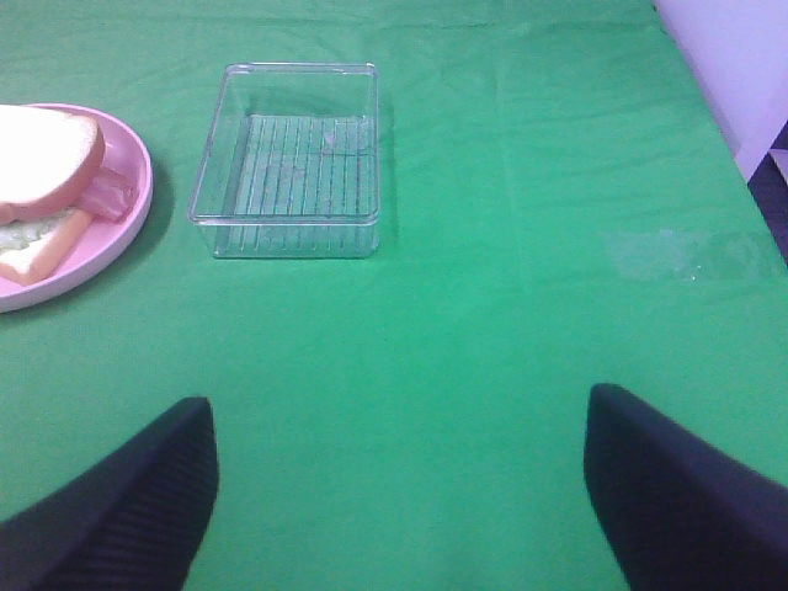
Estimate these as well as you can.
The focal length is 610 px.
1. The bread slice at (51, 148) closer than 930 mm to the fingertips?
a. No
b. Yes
b
